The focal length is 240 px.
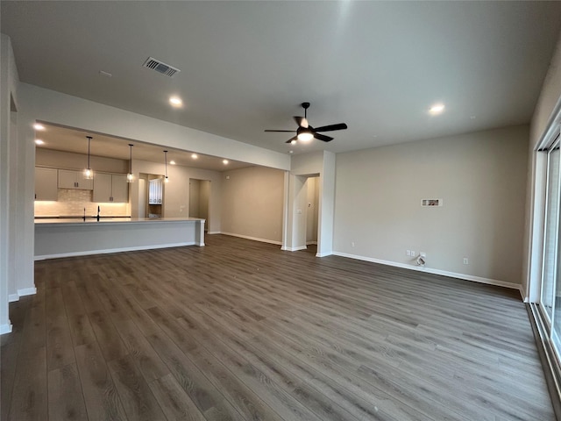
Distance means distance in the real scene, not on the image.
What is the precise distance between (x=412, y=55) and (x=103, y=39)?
10.4 ft

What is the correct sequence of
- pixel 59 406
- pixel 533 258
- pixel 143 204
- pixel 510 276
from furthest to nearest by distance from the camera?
pixel 143 204
pixel 510 276
pixel 533 258
pixel 59 406

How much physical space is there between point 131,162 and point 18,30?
6.53 meters

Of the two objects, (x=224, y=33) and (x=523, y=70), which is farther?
(x=523, y=70)

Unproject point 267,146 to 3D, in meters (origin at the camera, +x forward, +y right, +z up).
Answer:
(6.37, -0.34, 1.74)

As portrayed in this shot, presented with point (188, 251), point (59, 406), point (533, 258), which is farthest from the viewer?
point (188, 251)

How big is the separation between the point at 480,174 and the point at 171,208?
963 cm

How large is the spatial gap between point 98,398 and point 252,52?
3276 mm

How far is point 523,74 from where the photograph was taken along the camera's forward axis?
273 centimetres

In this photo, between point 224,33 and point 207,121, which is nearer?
point 224,33

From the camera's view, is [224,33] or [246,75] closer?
[224,33]

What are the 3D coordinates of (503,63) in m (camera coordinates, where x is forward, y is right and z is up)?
(2.56, 2.42, 1.59)

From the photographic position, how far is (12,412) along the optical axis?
1.53 metres

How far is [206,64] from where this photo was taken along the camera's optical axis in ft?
9.04

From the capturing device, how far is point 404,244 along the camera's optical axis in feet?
18.5

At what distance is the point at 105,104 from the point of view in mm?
3969

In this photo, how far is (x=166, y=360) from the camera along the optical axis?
2.10 metres

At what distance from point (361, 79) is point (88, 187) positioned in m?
8.97

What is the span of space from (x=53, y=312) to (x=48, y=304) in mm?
347

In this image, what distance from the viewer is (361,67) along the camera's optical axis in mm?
2705

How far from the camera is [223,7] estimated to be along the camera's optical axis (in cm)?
196

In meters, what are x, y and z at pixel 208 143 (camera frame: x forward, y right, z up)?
(5.40, -1.65, 1.53)

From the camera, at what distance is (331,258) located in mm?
6496
